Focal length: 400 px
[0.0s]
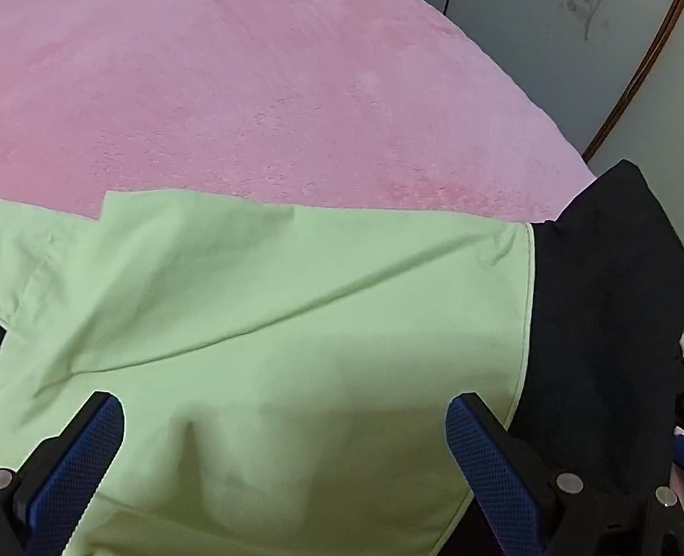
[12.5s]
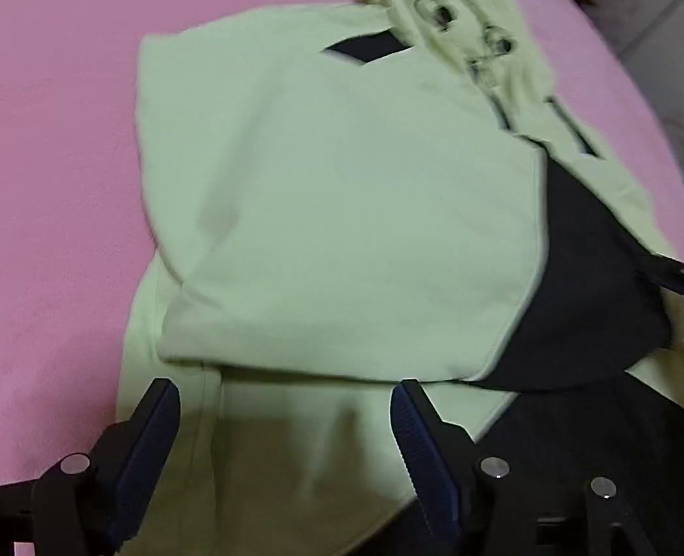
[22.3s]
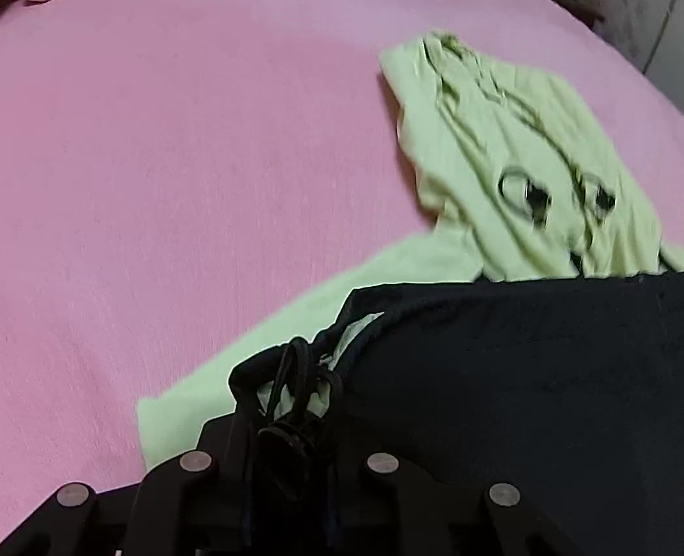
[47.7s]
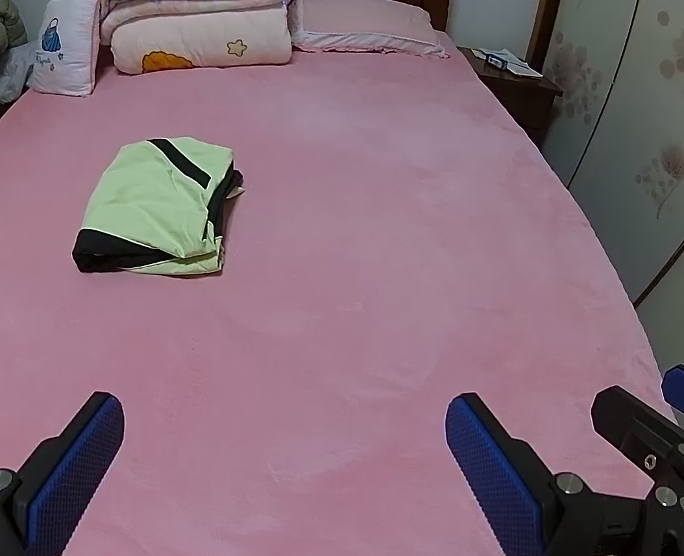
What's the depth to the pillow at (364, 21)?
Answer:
About 1350mm.
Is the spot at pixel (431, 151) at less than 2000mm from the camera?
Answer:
Yes.
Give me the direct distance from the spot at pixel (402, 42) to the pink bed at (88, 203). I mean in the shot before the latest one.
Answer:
About 400mm.
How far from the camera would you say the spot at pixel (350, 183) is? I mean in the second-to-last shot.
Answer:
About 267mm.
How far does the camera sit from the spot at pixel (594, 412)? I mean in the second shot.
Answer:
About 205mm.
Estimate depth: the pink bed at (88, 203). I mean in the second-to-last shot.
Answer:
About 231mm.
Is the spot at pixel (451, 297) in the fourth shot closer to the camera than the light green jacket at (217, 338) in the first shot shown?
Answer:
No.
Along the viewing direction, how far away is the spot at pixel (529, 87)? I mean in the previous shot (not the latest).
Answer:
About 335mm.
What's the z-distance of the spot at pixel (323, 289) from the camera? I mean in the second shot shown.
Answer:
About 155mm.
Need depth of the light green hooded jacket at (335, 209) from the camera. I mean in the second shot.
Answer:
About 174mm.
